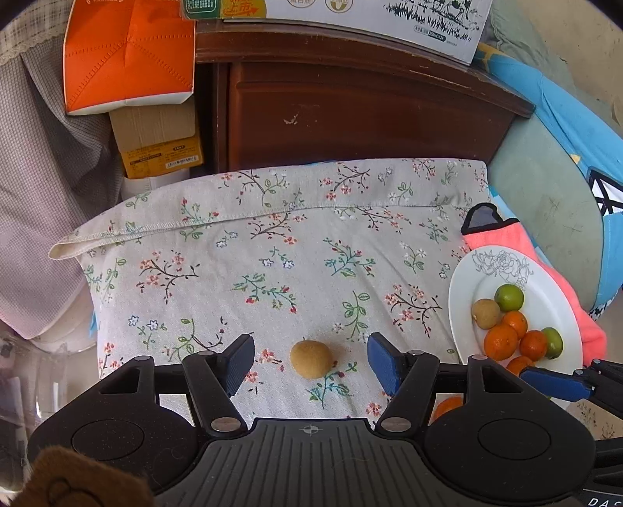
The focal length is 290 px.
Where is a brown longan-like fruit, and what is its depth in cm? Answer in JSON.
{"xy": [310, 359], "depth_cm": 18.6}
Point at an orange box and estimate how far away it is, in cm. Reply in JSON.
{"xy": [129, 55], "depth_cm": 21.0}
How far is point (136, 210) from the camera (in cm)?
24.2
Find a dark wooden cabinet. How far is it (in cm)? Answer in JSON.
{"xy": [362, 113], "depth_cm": 28.4}
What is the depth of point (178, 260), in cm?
23.6
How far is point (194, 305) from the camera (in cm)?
21.5
